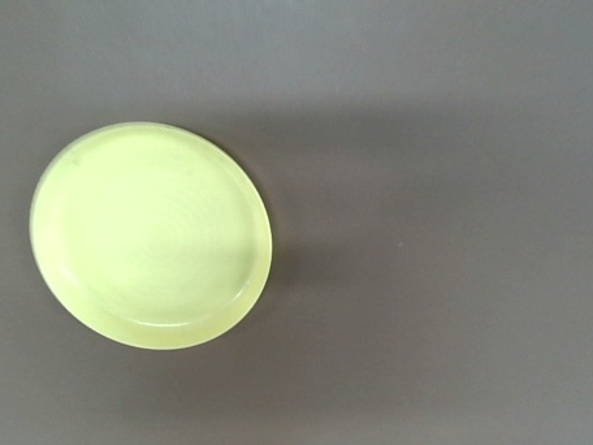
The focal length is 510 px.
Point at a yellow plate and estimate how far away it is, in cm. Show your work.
Position in the image: (151, 230)
Opposite edges: (34, 196), (267, 274)
Size in pixels = sqrt((267 - 34)^2 + (274 - 196)^2) = 246 px
Physical size ≈ 18.9 cm
Distance from the camera = focal length * physical size / size in pixels = 510 * 18.9 / 246 = 39.2 cm
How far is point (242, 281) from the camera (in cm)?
41.5
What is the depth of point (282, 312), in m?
0.43
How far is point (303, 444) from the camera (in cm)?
49.1
